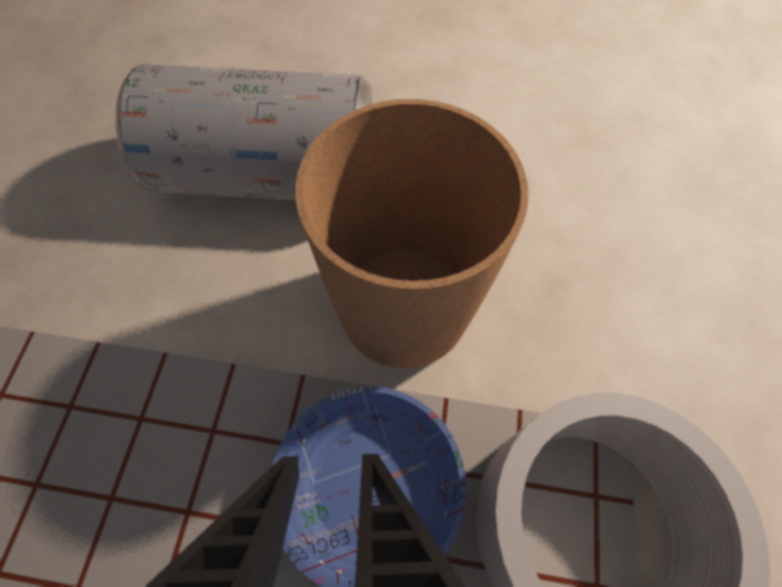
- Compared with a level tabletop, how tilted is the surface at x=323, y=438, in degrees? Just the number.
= 41
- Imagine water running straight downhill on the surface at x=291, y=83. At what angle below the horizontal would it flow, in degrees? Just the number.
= 9
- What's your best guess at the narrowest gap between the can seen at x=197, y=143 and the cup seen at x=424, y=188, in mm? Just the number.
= 19
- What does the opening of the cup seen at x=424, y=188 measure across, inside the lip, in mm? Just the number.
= 75
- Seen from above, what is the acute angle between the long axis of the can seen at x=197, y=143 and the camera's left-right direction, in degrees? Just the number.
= 4
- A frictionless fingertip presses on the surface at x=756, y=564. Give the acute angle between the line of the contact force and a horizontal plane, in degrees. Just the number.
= 90
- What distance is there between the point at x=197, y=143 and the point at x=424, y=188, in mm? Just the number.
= 113
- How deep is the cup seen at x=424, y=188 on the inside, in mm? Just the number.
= 99
